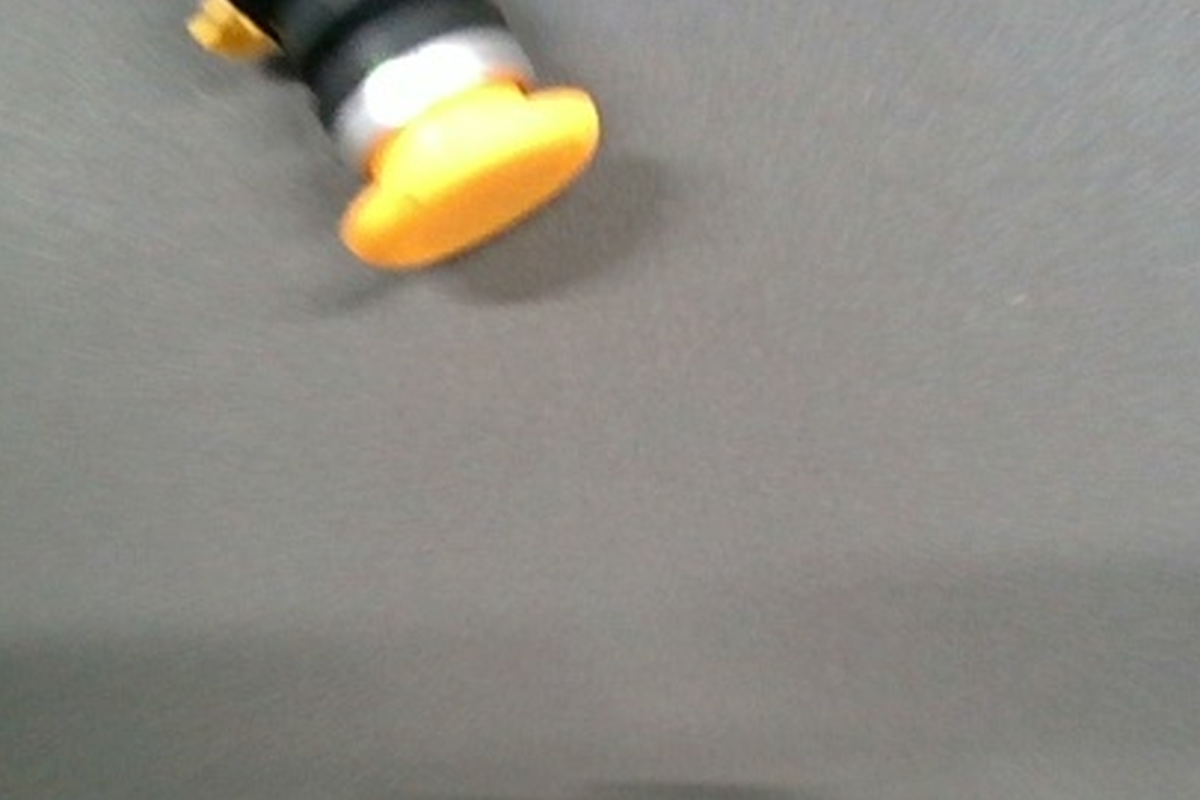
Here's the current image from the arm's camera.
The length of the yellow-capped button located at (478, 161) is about 4 cm.
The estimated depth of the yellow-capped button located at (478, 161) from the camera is 14 cm.
